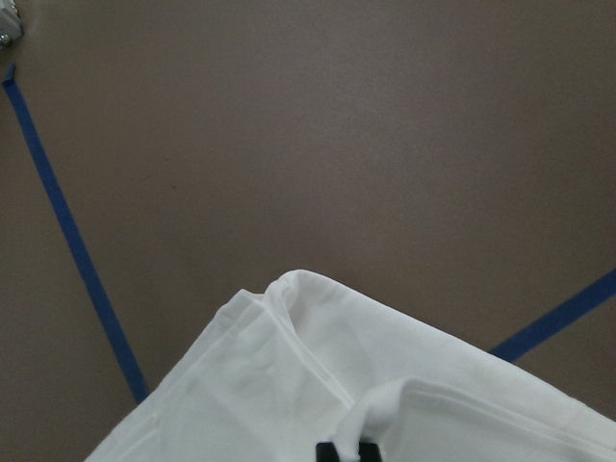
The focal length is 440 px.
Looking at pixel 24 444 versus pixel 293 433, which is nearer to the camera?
pixel 293 433

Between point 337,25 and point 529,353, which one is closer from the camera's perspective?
point 529,353

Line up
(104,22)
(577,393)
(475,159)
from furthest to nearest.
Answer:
1. (104,22)
2. (475,159)
3. (577,393)

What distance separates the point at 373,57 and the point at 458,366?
19.2cm

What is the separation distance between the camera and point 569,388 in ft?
0.69

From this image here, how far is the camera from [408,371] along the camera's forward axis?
223mm

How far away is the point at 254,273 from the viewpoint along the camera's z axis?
25.8 centimetres

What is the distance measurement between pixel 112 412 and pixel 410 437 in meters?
0.17

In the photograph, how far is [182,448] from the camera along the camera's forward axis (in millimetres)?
236

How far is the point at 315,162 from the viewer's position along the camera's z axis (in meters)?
0.27

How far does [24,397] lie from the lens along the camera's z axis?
26.4 cm

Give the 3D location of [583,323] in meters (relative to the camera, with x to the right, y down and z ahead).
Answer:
(0.135, 0.046, 0.218)

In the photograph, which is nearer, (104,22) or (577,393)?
(577,393)

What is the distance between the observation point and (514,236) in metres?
0.24

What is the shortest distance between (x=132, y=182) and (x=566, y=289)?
0.861 feet

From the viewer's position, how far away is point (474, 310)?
0.23 m

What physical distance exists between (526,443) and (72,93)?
14.04 inches

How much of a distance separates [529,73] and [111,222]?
10.76 inches

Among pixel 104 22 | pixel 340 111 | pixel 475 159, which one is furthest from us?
pixel 104 22

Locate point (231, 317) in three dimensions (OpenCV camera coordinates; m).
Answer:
(-0.044, 0.049, 0.251)

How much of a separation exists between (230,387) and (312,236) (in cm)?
9.4

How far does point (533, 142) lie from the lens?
0.817 feet

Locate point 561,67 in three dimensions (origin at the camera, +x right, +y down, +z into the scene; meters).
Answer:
(0.147, -0.094, 0.259)
